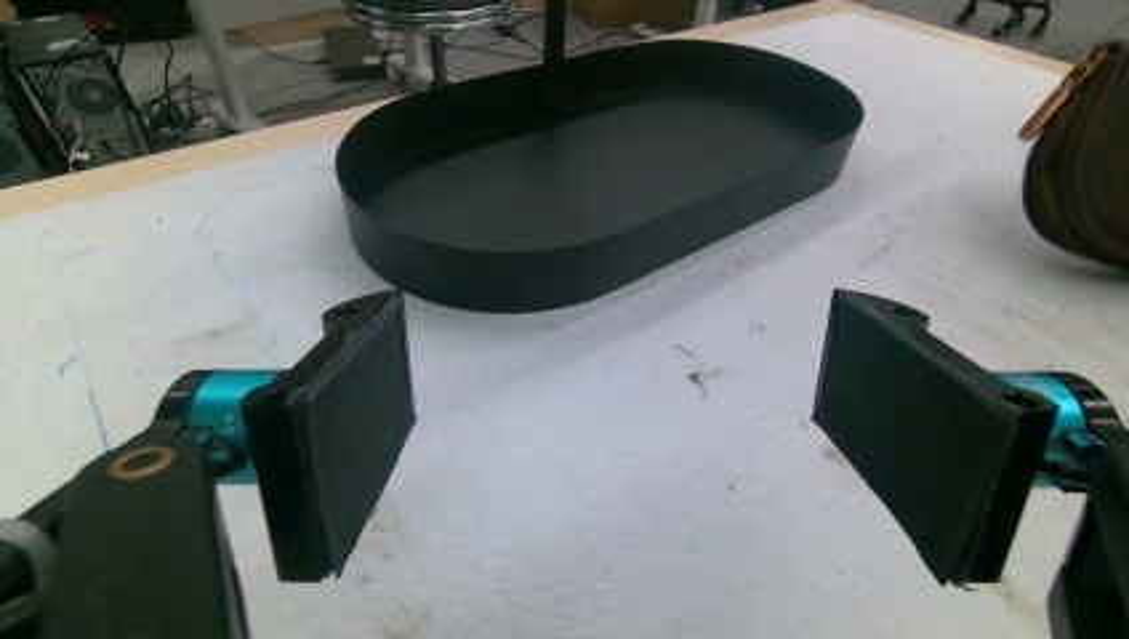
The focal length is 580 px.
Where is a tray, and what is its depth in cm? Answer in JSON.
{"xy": [600, 254], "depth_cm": 22.3}
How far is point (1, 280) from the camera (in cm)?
22.9
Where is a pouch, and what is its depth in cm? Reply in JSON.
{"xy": [1085, 161], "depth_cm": 24.6}
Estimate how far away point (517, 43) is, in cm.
218.9
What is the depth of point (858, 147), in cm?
35.3
